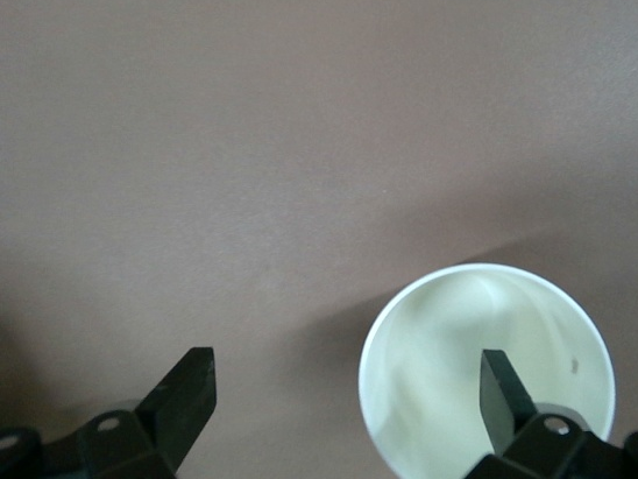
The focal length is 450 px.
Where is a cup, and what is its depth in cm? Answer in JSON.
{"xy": [420, 361], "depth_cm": 21.3}
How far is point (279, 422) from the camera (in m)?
0.225
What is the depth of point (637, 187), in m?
0.215
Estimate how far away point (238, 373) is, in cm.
22.8
